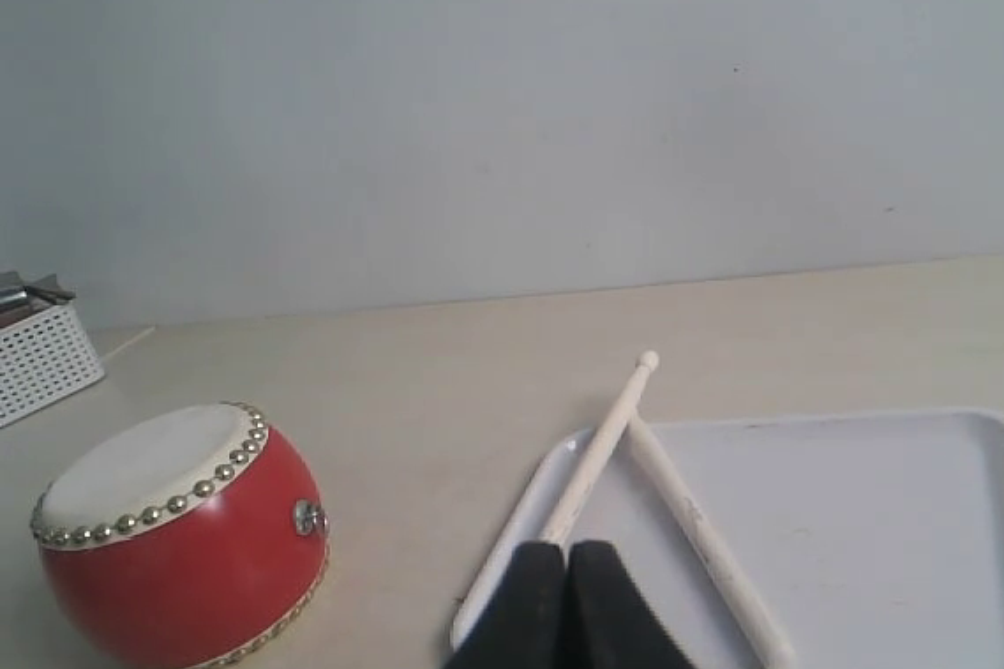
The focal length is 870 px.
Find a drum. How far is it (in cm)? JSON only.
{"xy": [173, 537], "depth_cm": 41.4}
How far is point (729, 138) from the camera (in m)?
0.67
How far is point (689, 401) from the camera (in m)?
0.58
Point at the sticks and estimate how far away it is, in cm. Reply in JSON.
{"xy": [704, 533], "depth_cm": 43.7}
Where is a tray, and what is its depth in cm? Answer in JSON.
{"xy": [918, 541], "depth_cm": 40.2}
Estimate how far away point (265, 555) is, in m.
0.44
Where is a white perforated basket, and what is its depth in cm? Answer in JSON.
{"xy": [39, 353], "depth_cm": 95.7}
